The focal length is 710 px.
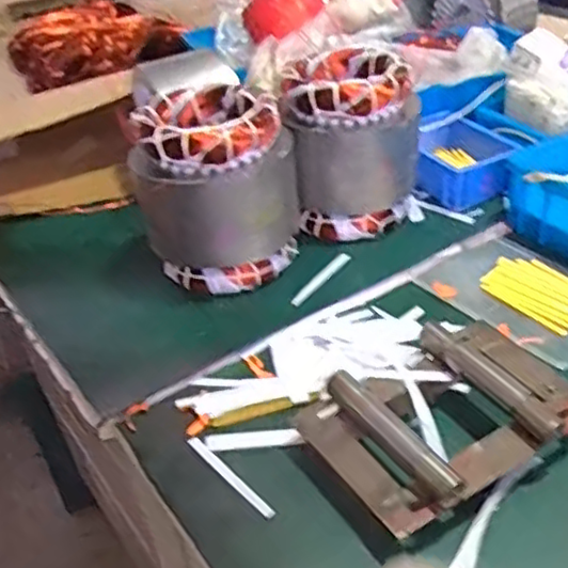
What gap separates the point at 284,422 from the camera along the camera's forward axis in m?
0.577

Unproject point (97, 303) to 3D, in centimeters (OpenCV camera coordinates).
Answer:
(-18.8, 2.1, 73.1)

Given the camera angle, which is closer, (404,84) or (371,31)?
(404,84)

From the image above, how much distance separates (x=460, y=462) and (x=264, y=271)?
30.2 centimetres

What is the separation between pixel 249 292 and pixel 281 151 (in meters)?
0.143

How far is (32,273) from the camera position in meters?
0.802

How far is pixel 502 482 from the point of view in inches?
19.57

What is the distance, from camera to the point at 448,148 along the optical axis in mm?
890

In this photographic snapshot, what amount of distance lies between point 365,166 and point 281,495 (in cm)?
37.3

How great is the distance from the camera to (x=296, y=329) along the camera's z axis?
0.659 metres

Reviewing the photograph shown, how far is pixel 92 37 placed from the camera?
4.107 feet

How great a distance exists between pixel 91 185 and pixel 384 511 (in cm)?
65.2

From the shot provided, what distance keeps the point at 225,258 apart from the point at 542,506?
366mm

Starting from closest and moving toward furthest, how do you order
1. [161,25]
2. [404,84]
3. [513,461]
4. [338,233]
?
[513,461] → [404,84] → [338,233] → [161,25]

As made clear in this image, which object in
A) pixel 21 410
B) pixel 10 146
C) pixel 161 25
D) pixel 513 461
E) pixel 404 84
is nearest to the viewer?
pixel 513 461

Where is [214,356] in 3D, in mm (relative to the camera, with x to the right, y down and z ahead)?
(-65, 68, 670)

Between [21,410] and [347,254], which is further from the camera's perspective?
[21,410]

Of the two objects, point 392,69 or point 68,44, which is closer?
point 392,69

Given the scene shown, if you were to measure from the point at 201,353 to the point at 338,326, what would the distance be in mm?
132

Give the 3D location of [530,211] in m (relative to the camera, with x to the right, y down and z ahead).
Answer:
(0.255, -0.074, 0.736)

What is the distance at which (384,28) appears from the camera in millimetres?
1038

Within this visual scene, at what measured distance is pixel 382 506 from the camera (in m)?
0.476

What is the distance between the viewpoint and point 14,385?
1.797m
